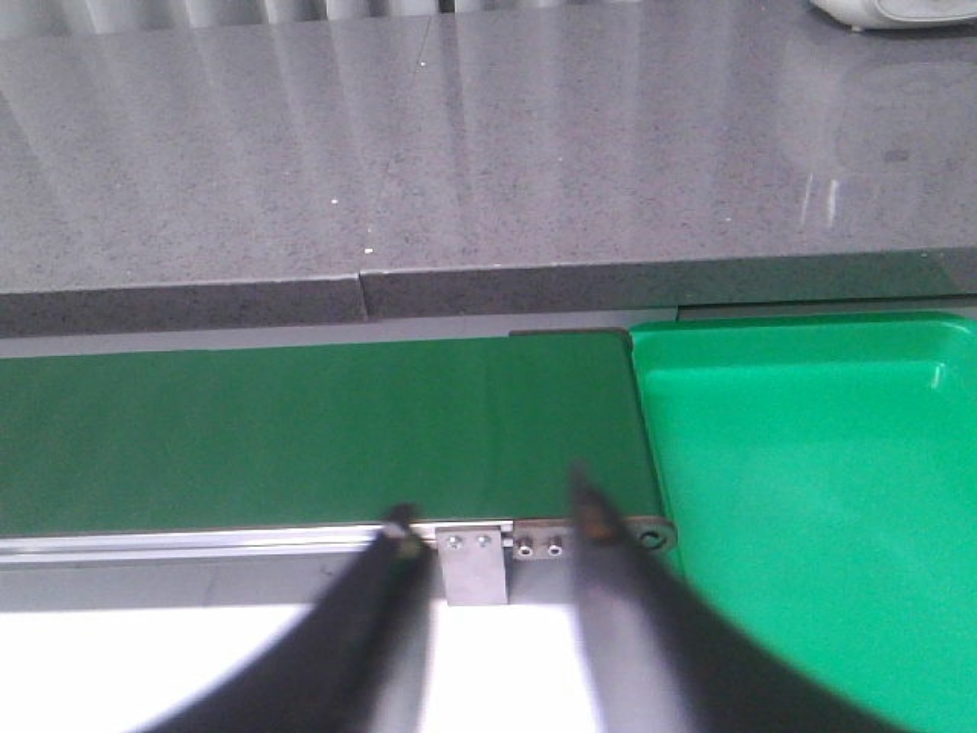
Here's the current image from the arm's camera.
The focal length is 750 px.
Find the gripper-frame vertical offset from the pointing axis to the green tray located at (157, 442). down by 133 mm
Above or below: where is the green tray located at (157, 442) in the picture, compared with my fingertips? above
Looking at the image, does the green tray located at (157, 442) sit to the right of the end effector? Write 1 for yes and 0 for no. 0
